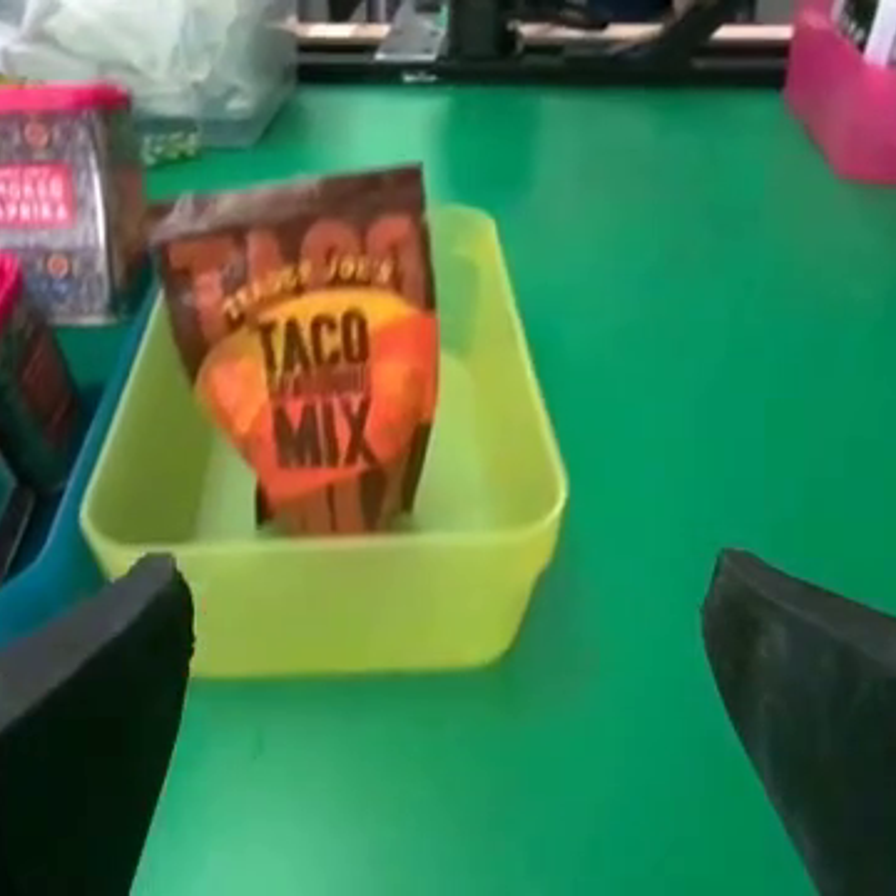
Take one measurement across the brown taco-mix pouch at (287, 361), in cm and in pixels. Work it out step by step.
Physical size ~ 7.7 cm
Edge pixels: (187, 373), (437, 344)
Apparent size = sqrt((437 - 187)**2 + (373 - 344)**2) = 252 px
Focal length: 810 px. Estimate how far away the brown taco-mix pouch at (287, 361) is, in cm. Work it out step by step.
Distance from the camera = focal length * physical size / apparent size = 810 * 7.7 / 252 = 24.8 cm
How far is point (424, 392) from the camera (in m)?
0.255
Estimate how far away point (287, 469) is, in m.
0.264
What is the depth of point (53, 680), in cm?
7.0
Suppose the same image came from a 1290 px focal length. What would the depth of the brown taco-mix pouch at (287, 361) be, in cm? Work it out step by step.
Distance from the camera = focal length * physical size / apparent size = 1290 * 7.7 / 252 = 39.4 cm
